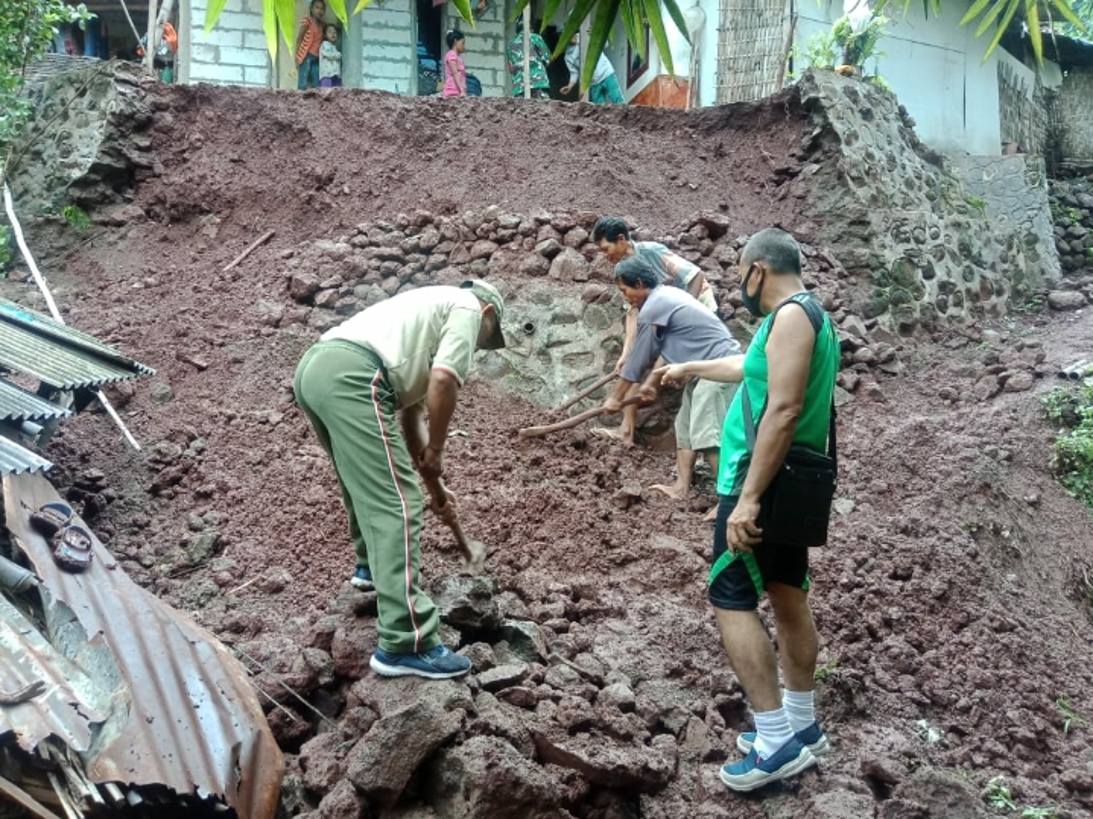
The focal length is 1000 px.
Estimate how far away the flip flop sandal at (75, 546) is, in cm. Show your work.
Opposite edges: (72, 524), (72, 573)
Actual size: about 19.6 cm
Size in pixels = 573 - 524 = 49 px
Distance from the camera = focal length * actual size / size in pixels = 1000 * 19.6 / 49 = 400.0 cm
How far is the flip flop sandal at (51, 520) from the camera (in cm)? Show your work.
Opposite edges: (34, 530), (67, 504)
Actual size: about 16.7 cm
Size in pixels = sqrt((67 - 34)^2 + (530 - 504)^2) = 42 px
Distance from the camera = focal length * actual size / size in pixels = 1000 * 16.7 / 42 = 397.6 cm
